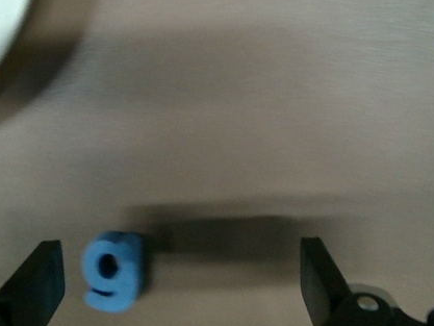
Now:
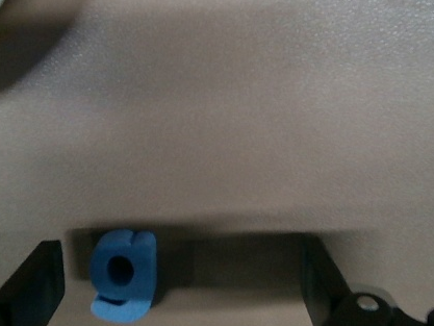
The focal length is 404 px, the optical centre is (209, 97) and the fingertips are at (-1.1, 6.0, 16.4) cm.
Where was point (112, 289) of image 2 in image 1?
[103, 282]
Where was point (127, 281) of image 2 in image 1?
[114, 276]
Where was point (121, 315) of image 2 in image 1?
[110, 305]
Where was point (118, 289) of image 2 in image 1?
[107, 282]
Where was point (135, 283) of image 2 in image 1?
[121, 278]
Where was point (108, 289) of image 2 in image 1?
[99, 282]
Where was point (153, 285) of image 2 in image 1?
[138, 280]
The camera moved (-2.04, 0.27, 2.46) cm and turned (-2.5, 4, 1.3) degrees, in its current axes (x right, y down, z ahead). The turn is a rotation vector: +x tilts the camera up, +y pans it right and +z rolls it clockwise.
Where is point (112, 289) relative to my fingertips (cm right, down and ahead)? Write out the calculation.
Same point in image 1: (103, 282)
Lens distortion: small
Corrected for the turn = (103, 282) rotated by (2.5, -4, -1.3) degrees = (79, 267)
Shift in x = 79 - 112 = -33 px
Pixels from centre = 79 - 209 = -130 px
Depth = (focal length * move right - pixels from centre * move ahead) / shift = (404 * (-2.04) - (-130) * 2.46) / (-33) = (-824.16 - (-319.8)) / (-33) = -504.36 / (-33) = 15.3 cm
Right of the camera = (x - centre x) * depth / focal length = (112 - 209) * 15.3 / 404 = -3.7 cm
Down from the camera = (y - centre y) * depth / focal length = (289 - 97) * 15.3 / 404 = 7.3 cm
From the fingertips = (right, down, depth) - fingertips = (-3.7, 7.3, 15.3) - (-1.1, 6.0, 16.4) = (-2.6, 1.3, -1.1) cm
Between the fingers? maybe
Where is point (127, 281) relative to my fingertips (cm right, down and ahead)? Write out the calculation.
Same point in image 1: (114, 276)
Lens distortion: small
Corrected for the turn = (114, 276) rotated by (2.5, -4, -1.3) degrees = (90, 261)
Shift in x = 90 - 127 = -37 px
Pixels from centre = 90 - 209 = -119 px
Depth = (focal length * move right - pixels from centre * move ahead) / shift = (404 * (-2.04) - (-119) * 2.46) / (-37) = (-824.16 - (-292.74)) / (-37) = -531.42 / (-37) = 14.4 cm
Right of the camera = (x - centre x) * depth / focal length = (127 - 209) * 14.4 / 404 = -2.9 cm
Down from the camera = (y - centre y) * depth / focal length = (281 - 97) * 14.4 / 404 = 6.6 cm
From the fingertips = (right, down, depth) - fingertips = (-2.9, 6.6, 14.4) - (-1.1, 6.0, 16.4) = (-1.8, 0.6, -2.0) cm
Between the fingers? yes
